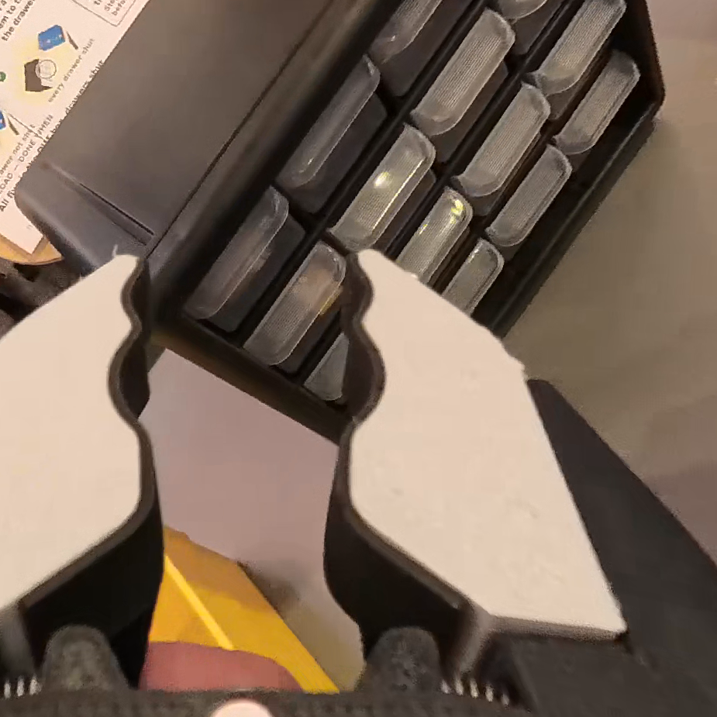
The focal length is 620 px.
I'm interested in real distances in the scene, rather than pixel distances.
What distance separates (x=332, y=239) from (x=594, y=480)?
19.4cm

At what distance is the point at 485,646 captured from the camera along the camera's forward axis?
67 mm

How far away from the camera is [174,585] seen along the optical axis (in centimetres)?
31.9

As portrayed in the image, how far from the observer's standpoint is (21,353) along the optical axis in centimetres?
8.8

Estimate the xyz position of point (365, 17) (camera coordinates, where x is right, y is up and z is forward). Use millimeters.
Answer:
(1, 118, 209)

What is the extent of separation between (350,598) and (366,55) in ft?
0.673

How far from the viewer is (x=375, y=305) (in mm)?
109

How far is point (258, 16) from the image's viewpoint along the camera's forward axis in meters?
0.232

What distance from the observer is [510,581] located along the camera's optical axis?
0.071 meters

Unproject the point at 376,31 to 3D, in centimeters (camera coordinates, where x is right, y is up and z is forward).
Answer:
(0.4, 11.5, 21.4)

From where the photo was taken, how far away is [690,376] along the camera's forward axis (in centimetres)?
32.9

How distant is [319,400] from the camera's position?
29.1 centimetres

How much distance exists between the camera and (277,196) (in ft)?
0.728

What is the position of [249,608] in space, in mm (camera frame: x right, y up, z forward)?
(-62, -130, 337)
